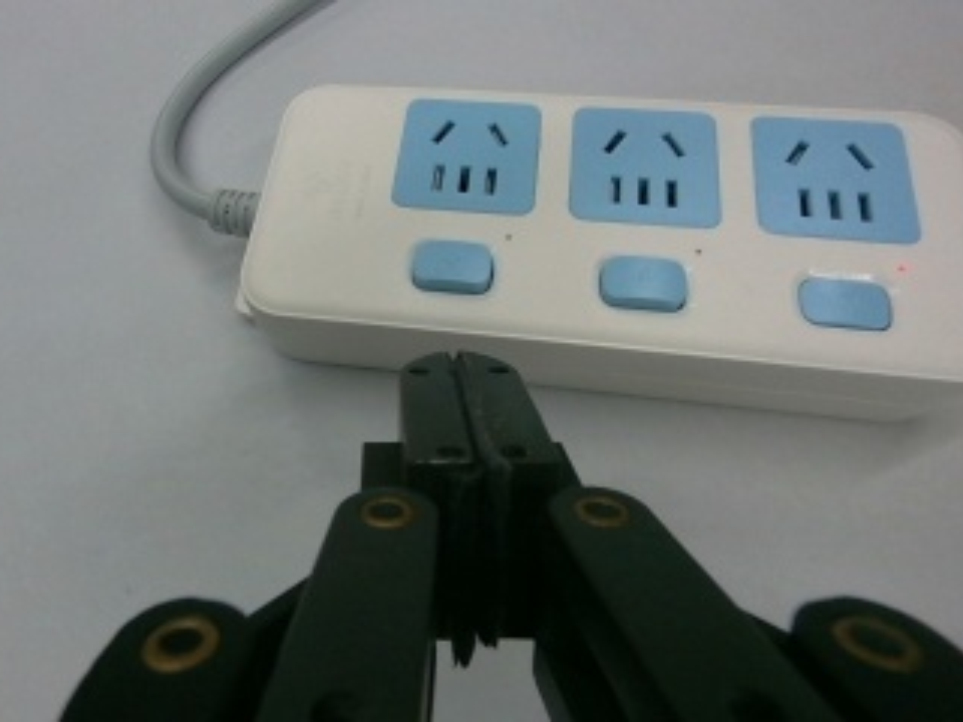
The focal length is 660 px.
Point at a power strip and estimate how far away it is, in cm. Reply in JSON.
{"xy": [702, 251], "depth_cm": 14.6}
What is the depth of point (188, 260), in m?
0.19
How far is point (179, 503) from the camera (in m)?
0.17
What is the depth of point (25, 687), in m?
0.15
